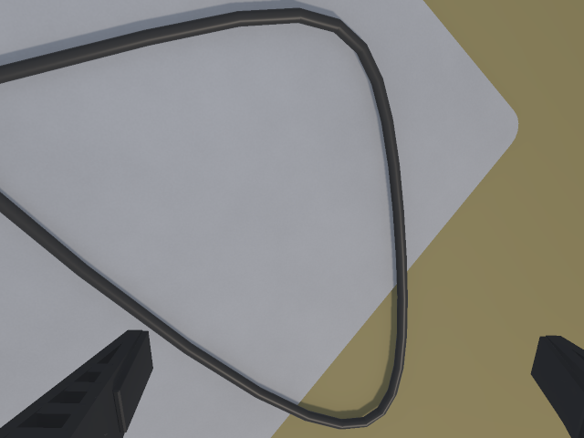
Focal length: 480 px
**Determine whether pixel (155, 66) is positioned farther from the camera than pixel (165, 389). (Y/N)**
N

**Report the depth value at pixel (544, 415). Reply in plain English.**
Pixel (544, 415) appears at a camera distance of 30.6 cm.

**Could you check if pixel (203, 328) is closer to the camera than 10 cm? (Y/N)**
N

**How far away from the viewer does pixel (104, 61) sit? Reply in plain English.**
The photo places pixel (104, 61) at a depth of 16.1 cm.

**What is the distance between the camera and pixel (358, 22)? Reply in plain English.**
Pixel (358, 22) lies at roughly 18.4 cm from the camera.

